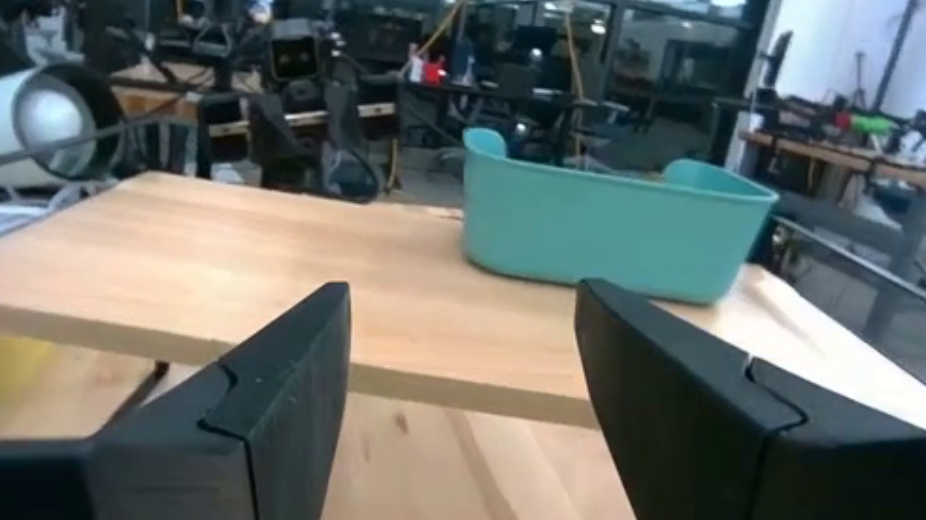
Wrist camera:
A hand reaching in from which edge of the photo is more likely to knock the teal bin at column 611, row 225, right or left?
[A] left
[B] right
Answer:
[B]
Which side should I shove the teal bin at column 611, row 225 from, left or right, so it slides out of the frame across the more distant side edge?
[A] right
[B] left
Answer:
[A]
